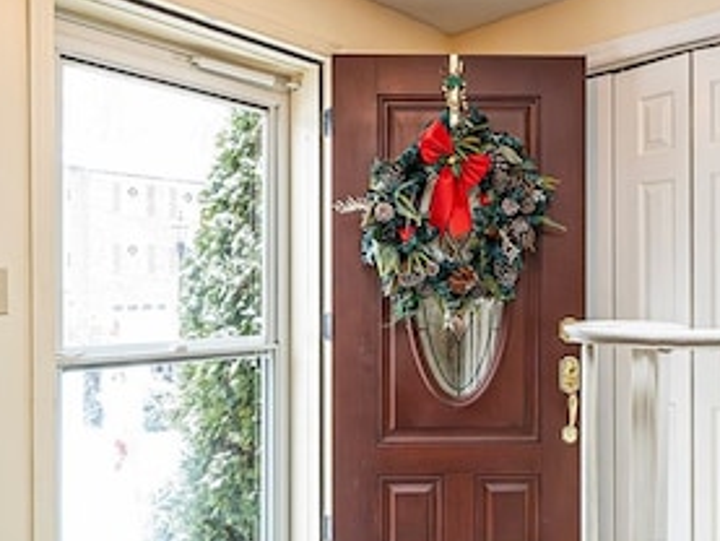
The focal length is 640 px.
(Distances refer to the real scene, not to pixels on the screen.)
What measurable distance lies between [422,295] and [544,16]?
127 cm

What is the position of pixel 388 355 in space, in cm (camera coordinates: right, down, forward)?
(13, 32, 239)

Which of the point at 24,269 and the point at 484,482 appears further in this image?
the point at 484,482

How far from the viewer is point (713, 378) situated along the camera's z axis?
2075 mm

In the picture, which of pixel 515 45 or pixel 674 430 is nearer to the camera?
pixel 674 430

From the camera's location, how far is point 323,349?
8.14 ft

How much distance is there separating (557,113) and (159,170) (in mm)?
1446

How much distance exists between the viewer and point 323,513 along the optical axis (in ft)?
8.12

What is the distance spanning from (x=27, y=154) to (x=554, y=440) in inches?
74.9

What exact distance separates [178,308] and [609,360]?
162 cm

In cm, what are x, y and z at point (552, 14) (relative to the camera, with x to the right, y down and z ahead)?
(80, -104, 255)

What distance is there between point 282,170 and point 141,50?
643mm

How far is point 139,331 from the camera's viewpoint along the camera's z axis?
7.55ft

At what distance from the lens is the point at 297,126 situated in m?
2.60

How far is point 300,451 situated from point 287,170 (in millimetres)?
1118

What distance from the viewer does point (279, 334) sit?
2624mm

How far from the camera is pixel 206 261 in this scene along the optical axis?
8.17 feet

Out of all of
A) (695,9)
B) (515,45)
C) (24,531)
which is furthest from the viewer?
(515,45)

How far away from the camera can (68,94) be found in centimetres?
216

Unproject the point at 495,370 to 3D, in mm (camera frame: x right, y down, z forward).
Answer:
(524, 378, 2355)

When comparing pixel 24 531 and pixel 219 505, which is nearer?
pixel 24 531

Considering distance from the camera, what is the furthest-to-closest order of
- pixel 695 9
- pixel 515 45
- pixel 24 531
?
pixel 515 45, pixel 695 9, pixel 24 531

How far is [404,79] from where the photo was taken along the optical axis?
2.39m
